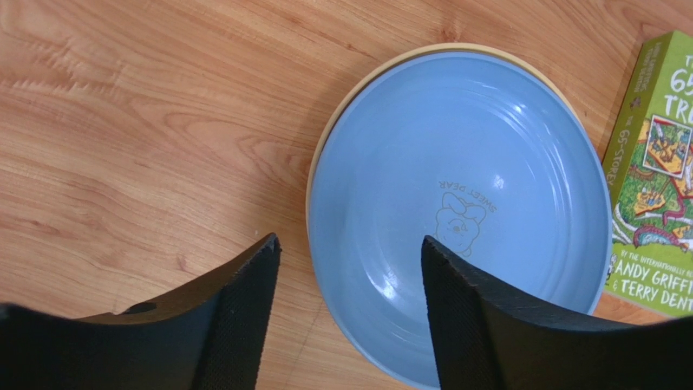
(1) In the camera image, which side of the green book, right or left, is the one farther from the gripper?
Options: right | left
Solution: right
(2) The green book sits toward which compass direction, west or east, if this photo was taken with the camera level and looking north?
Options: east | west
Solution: east
